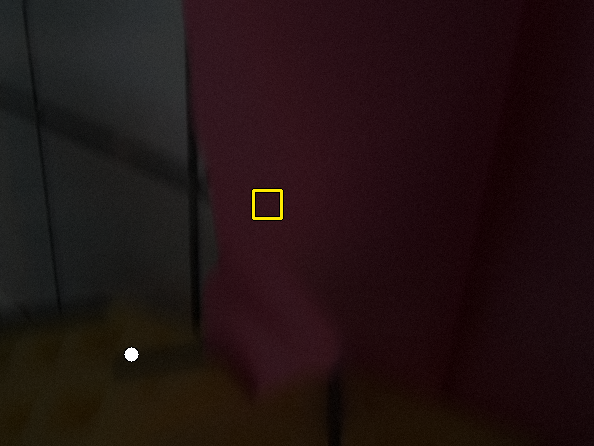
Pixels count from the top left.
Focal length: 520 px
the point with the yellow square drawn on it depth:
4 in.
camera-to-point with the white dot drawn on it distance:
4 in.
